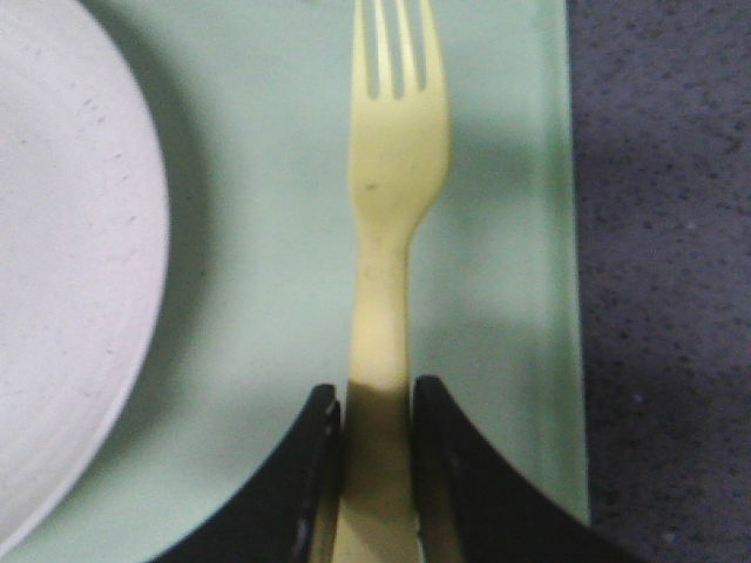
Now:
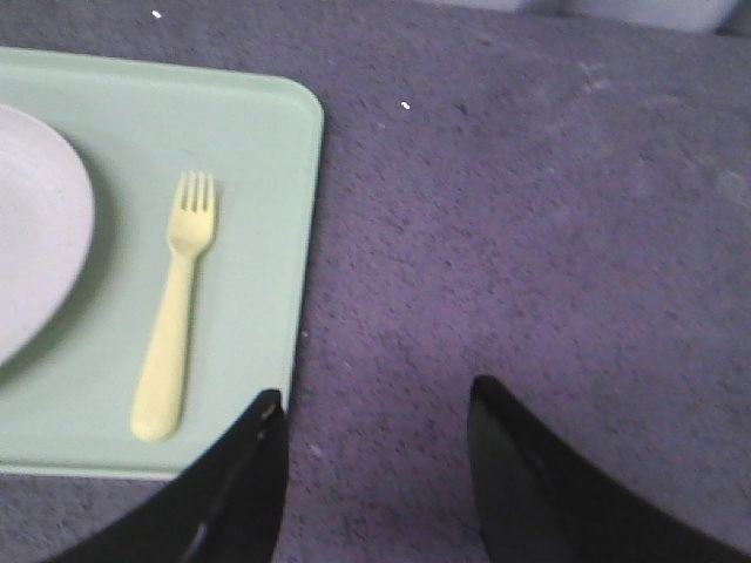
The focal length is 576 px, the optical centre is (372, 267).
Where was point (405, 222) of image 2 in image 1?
[742, 126]
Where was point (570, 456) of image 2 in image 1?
on the gripper
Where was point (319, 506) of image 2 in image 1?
out of view
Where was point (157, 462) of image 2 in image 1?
out of view
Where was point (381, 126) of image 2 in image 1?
out of view
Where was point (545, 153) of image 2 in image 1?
out of view
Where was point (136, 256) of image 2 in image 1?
[249, 231]
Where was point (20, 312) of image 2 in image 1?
[65, 358]
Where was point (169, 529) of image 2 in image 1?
on the gripper
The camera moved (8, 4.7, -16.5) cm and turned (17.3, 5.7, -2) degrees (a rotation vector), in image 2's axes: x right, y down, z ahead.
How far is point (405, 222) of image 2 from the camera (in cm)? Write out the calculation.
Same point in image 1: (742, 126)
Lens distortion: small
Corrected for the turn = (742, 126) rotated by (-17.3, -5.7, 2) degrees = (660, 317)
Parallax in x = 660 - 405 = 255 px
Pixels from centre = 660 - 372 = 288 px
Depth = (focal length · move right - pixels from centre · move ahead) / parallax = (576 · 8 - 288 · (-16.5)) / 255 = (4608 - (-4752)) / 255 = 9360 / 255 = 36.7 cm
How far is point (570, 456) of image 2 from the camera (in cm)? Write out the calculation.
Same point in image 1: it moves with the camera, so can't triangulate
Depth ≈ 8.3 cm
